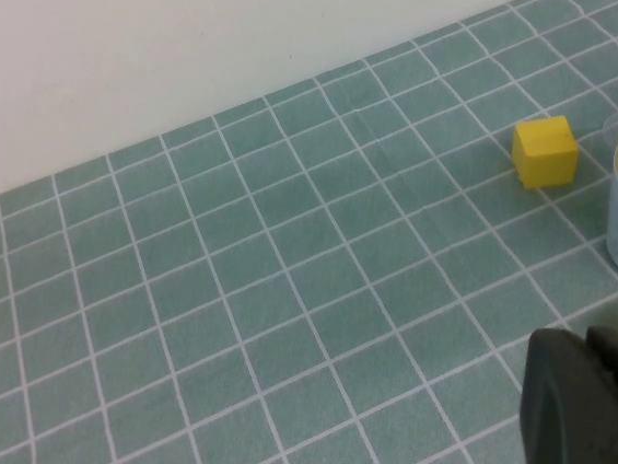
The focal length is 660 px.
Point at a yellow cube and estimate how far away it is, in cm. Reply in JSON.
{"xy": [544, 152], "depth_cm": 46.9}
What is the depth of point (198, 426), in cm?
41.9
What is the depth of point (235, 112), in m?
0.60
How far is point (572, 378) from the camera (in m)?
0.09
